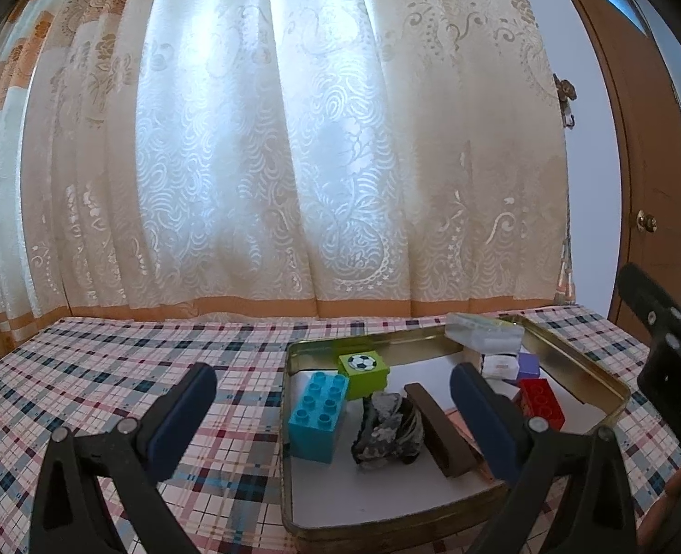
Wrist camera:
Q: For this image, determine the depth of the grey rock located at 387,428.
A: Roughly 0.17 meters from the viewpoint.
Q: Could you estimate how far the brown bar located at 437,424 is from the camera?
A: 0.18 meters, roughly.
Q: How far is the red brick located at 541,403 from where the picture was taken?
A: It's about 0.18 meters away.
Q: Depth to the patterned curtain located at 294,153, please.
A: Estimated at 0.37 meters.
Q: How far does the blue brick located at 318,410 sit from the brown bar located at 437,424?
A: Estimated: 0.09 meters.
